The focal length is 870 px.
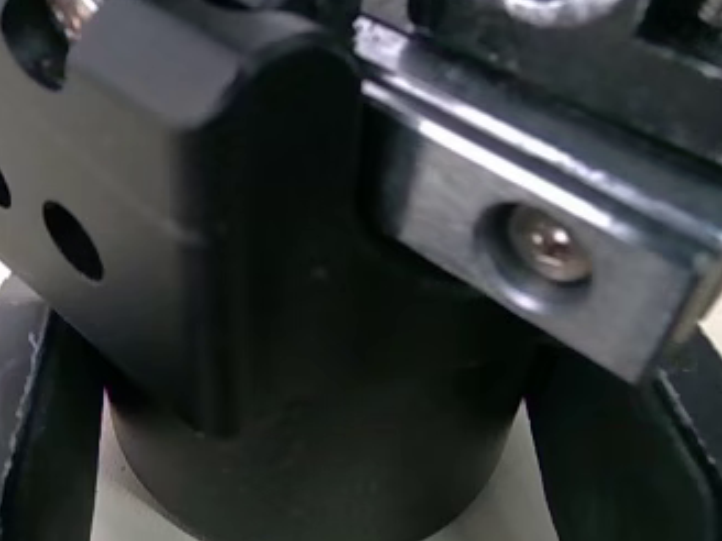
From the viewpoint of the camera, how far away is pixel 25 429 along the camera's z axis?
6.0cm

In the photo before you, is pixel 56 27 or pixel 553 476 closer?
pixel 56 27

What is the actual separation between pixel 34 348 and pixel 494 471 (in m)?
0.055

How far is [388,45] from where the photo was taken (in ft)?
0.173

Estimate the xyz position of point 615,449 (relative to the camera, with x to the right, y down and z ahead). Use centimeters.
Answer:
(2.0, 1.4, 7.4)

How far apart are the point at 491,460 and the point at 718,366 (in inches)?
1.09

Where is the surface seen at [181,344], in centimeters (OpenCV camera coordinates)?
(-1.1, 0.4, 5.3)

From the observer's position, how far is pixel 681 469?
6.6 centimetres

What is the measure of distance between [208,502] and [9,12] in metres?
0.051

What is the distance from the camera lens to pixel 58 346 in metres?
0.066

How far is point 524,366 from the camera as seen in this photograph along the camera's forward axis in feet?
0.254

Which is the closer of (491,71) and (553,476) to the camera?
(491,71)

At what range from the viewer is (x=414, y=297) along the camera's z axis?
0.194ft

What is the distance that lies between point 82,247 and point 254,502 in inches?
1.32

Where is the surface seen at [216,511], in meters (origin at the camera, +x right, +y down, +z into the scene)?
(-0.014, 0.023, 0.083)

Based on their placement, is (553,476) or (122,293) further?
(553,476)

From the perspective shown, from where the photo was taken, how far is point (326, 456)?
0.075m

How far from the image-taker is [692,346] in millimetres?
73

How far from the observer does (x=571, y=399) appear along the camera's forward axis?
0.262 feet

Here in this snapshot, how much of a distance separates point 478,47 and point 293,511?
4.7cm
